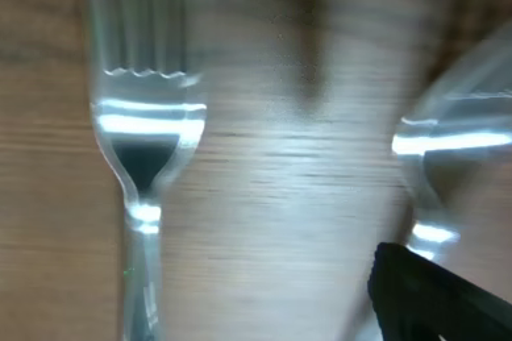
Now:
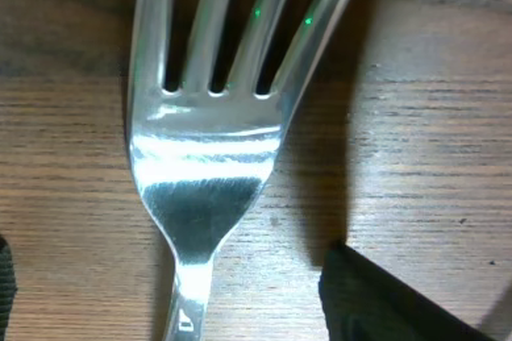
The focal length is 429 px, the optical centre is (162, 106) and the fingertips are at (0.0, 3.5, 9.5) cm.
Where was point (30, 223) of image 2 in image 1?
[30, 173]
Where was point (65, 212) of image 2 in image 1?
[55, 164]
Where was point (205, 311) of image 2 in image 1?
[160, 249]
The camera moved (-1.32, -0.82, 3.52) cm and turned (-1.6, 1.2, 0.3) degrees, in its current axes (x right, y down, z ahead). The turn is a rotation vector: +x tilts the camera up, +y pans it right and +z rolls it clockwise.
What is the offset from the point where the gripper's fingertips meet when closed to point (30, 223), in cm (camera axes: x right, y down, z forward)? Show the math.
Same point in image 1: (30, 173)
Lens distortion: small
Corrected for the turn = (30, 173) rotated by (1.6, -1.2, -0.3) degrees = (21, 162)
Parallax in y = 162 − 223 = -61 px
Pixels from centre = 162 − 106 = 56 px
Depth = (focal length × move down − pixels from centre × move ahead) / parallax = (429 × (-0.82) − 56 × 3.52) / (-61) = (-351.78 − 197.12) / (-61) = -548.9 / (-61) = 9.0 cm
Right of the camera = (x − centre x) × depth / focal length = (30 − 162) × 9.0 / 429 = -2.8 cm
Down from the camera = (y − centre y) × depth / focal length = (223 − 106) × 9.0 / 429 = 2.5 cm
Offset = (right, down, depth) − fingertips = (-2.8, 2.5, 9.0) − (0.0, 3.5, 9.5) = (-2.8, -1.0, -0.5) cm
Is that point where the fingertips would close? maybe
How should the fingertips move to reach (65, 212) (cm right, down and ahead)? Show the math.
Same point in image 1: (55, 164)
Lens distortion: small
Corrected for the turn = (55, 164) rotated by (1.6, -1.2, -0.3) degrees = (46, 153)
Parallax in y = 153 − 212 = -59 px
Pixels from centre = 153 − 106 = 47 px
Depth = (focal length × move down − pixels from centre × move ahead) / parallax = (429 × (-0.82) − 47 × 3.52) / (-59) = (-351.78 − 165.44) / (-59) = -517.22 / (-59) = 8.8 cm
Right of the camera = (x − centre x) × depth / focal length = (65 − 162) × 8.8 / 429 = -2.0 cm
Down from the camera = (y − centre y) × depth / focal length = (212 − 106) × 8.8 / 429 = 2.2 cm
Offset = (right, down, depth) − fingertips = (-2.0, 2.2, 8.8) − (0.0, 3.5, 9.5) = (-2.0, -1.3, -0.7) cm
Is that point where the fingertips would close? maybe
